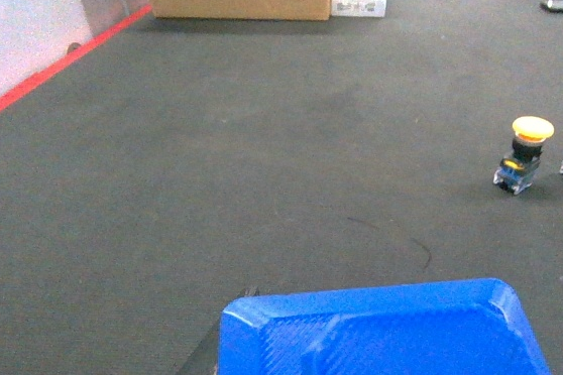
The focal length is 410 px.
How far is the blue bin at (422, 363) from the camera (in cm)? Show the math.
Actual span ~ 5.2 cm
Edges: (219, 363), (545, 363)
Span in the image = 545 - 219 = 326 px
Distance = focal length * actual span / span in the image = 410 * 5.2 / 326 = 6.5 cm
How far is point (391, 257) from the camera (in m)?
0.385
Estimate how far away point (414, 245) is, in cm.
39.7
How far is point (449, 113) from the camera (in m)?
0.623
